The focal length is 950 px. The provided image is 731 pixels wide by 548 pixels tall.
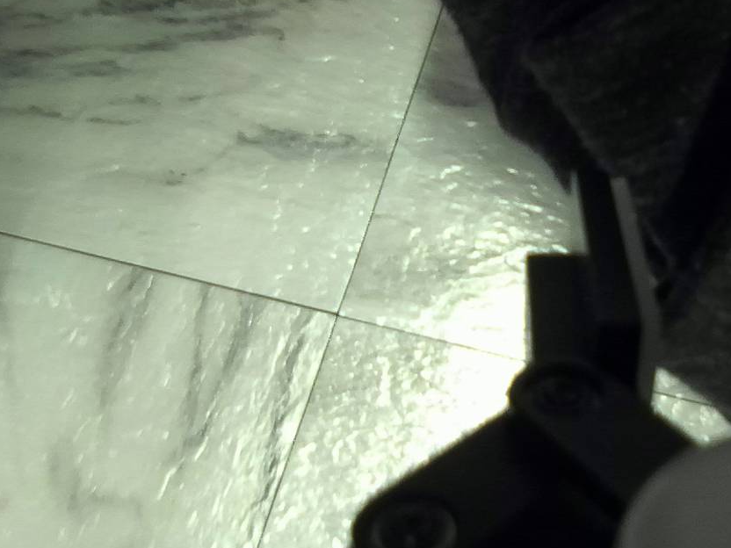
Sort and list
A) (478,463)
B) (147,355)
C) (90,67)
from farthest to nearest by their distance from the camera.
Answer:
(147,355), (90,67), (478,463)

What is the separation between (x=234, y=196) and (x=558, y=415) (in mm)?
135

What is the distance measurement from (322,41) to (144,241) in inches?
2.35

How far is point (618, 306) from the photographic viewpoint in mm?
109

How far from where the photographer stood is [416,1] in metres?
0.213

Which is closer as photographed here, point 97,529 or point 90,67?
point 90,67

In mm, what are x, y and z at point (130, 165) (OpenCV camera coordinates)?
(-50, -24, 213)

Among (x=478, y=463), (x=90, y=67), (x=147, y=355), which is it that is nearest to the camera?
(x=478, y=463)

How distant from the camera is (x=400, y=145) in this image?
0.730 ft

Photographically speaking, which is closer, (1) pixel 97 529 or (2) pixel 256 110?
(2) pixel 256 110

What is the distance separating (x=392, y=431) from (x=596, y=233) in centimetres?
13.3

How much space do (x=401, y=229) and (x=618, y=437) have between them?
13.8cm

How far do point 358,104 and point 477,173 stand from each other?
0.034 metres

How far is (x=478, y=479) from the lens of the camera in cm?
9.9

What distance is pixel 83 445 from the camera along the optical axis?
0.756 feet

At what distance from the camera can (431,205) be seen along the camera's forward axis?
8.99 inches

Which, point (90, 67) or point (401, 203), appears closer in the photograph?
point (90, 67)

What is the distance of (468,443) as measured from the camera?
104mm

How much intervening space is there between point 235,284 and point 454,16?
0.261 feet

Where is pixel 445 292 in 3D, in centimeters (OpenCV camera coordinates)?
(2.0, 0.4, 23.6)

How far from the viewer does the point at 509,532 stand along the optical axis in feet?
0.310

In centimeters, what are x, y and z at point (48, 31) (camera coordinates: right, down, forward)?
(-6.4, -5.0, 20.2)

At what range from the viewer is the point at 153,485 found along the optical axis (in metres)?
0.237
